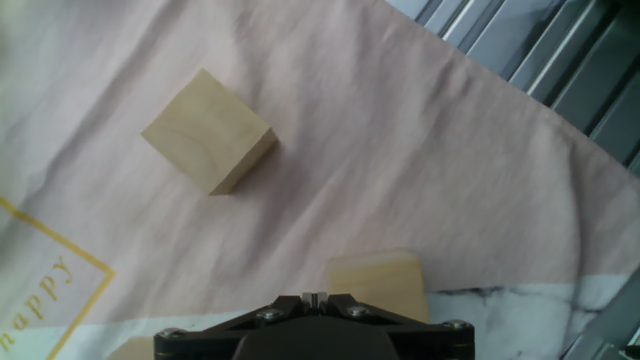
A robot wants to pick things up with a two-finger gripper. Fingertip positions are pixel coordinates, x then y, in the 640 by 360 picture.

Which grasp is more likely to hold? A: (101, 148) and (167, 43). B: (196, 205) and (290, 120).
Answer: B

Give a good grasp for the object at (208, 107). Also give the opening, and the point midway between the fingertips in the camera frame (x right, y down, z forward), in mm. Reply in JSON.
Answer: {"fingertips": [[189, 189], [245, 90]], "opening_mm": 81, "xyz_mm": [-75, -26, 321]}

